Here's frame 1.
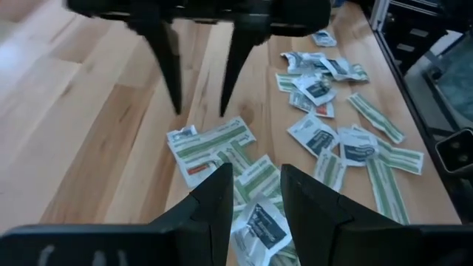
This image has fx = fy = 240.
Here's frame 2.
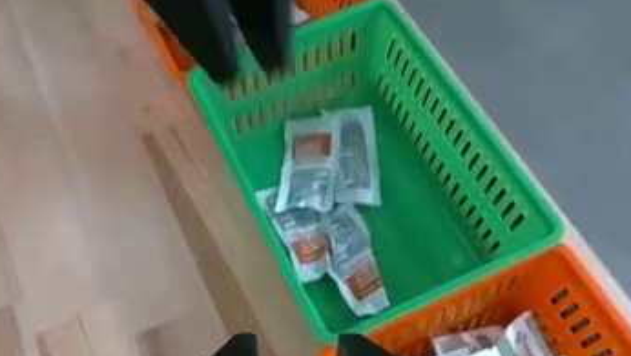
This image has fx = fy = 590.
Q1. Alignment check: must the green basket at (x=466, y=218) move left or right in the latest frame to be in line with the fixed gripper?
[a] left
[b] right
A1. [a] left

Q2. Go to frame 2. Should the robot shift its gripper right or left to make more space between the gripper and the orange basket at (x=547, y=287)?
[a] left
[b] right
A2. [a] left

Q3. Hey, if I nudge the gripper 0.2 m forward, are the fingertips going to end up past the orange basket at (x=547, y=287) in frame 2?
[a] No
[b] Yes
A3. [b] Yes

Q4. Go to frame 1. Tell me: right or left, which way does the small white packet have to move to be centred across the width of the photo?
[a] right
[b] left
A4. [b] left

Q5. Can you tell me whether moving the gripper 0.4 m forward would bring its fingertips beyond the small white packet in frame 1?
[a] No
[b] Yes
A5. [b] Yes

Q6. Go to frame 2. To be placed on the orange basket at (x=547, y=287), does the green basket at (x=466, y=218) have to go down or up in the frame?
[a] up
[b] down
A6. [b] down

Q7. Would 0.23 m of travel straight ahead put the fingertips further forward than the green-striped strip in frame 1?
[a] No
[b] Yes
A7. [b] Yes

